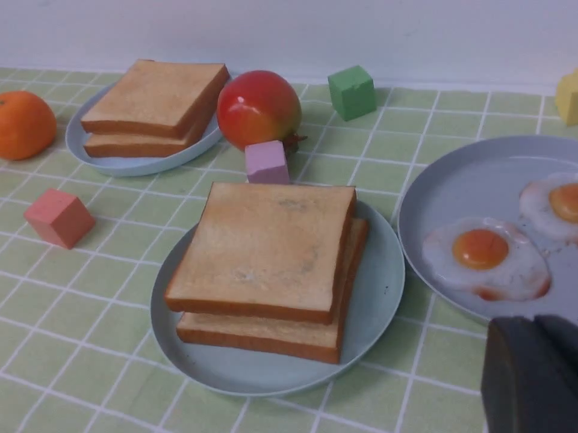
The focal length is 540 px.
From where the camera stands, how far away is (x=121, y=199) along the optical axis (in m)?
0.53

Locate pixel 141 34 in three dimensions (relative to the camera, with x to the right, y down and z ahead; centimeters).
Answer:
(-17.5, -21.8, 66.7)

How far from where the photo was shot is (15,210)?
0.55 metres

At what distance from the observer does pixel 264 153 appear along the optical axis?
0.48 meters

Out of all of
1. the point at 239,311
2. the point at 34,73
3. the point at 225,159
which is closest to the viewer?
the point at 239,311

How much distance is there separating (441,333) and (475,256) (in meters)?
0.06

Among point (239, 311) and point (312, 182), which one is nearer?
point (239, 311)

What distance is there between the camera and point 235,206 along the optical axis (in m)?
0.42

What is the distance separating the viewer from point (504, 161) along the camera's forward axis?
451 mm

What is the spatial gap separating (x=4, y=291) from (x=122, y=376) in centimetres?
15.9

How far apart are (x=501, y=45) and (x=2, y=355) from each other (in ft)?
1.64

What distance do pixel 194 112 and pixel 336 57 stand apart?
0.532ft

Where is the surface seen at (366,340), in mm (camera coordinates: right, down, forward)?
(52, 82, 359)

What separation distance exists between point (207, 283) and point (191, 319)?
0.03m

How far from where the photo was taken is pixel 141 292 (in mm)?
438

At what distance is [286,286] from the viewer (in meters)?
0.36

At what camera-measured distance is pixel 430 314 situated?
369 mm

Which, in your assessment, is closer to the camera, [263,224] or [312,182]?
[263,224]

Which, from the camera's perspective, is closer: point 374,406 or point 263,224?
point 374,406

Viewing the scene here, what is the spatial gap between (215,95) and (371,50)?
17.1 cm

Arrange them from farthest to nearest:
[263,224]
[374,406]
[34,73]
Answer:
[34,73] > [263,224] > [374,406]

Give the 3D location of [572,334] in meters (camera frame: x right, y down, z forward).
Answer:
(0.048, 0.020, 0.091)

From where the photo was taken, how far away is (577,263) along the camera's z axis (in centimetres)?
37.0
